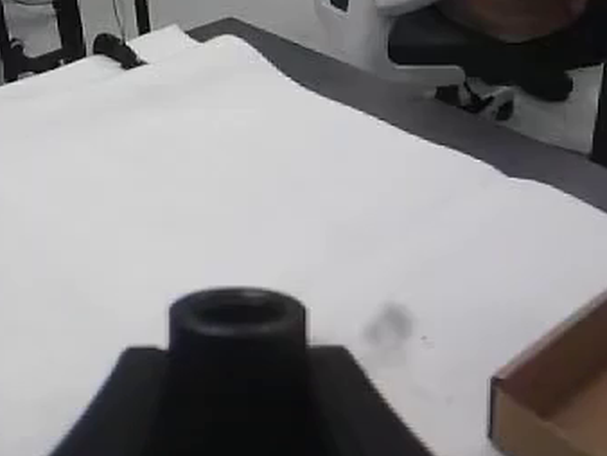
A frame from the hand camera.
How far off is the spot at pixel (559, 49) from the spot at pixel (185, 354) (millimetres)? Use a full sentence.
The actual distance between the spot at pixel (185, 354) and the spot at pixel (559, 49) is close to 1618 mm.
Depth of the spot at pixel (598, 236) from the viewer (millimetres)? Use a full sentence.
From where the picture was taken, the spot at pixel (598, 236) is about 574 mm away.
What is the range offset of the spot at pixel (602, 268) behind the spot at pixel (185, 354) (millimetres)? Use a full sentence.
The depth of the spot at pixel (602, 268) exceeds that of the spot at pixel (185, 354) by 437 mm.
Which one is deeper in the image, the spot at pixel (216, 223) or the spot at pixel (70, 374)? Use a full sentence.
For the spot at pixel (70, 374) versus the spot at pixel (216, 223), the deeper object is the spot at pixel (216, 223).
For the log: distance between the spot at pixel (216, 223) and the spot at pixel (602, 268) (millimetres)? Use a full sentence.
Measured in 3D, the distance from the spot at pixel (216, 223) to the spot at pixel (602, 268) is 242 mm.
